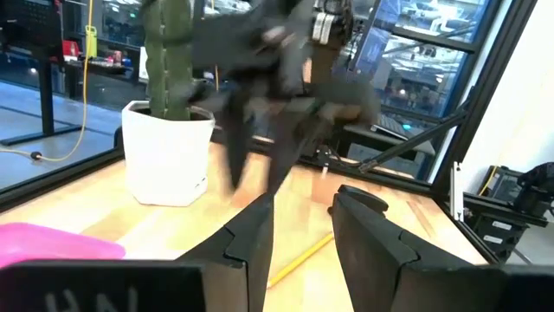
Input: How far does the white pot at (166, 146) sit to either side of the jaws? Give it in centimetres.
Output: left 16.9 centimetres
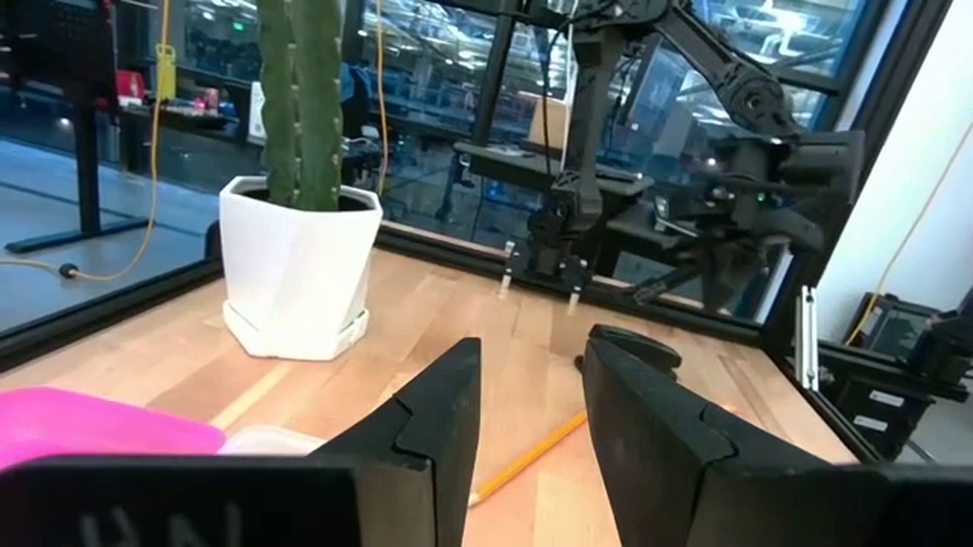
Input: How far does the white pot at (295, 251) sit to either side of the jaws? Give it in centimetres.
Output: left 16.6 centimetres
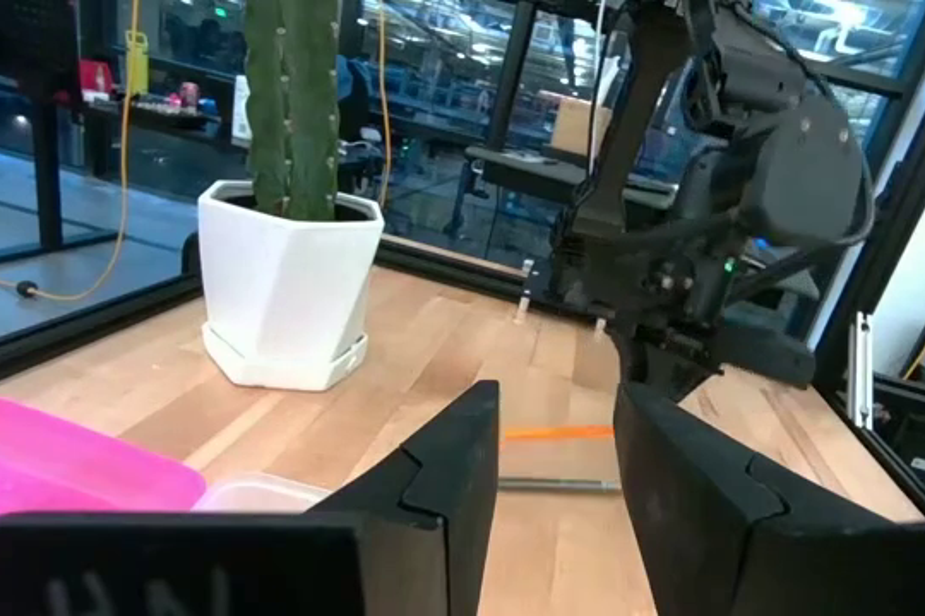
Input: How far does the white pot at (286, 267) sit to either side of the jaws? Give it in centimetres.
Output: left 16.8 centimetres
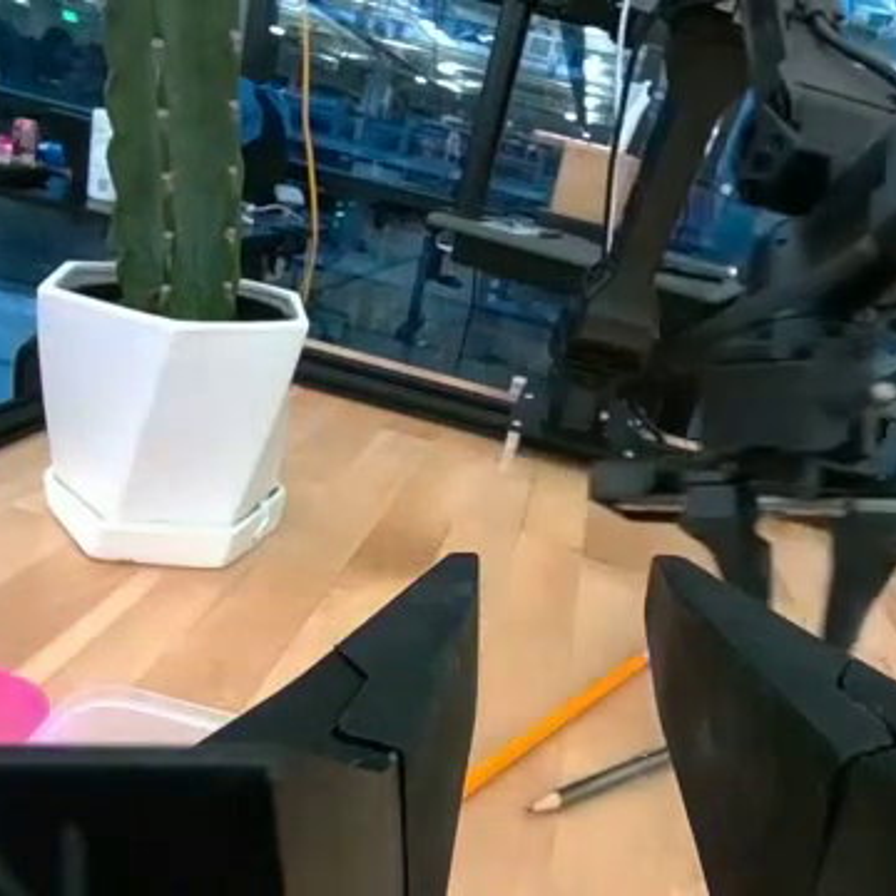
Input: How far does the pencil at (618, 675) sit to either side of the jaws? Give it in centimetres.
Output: right 5.5 centimetres
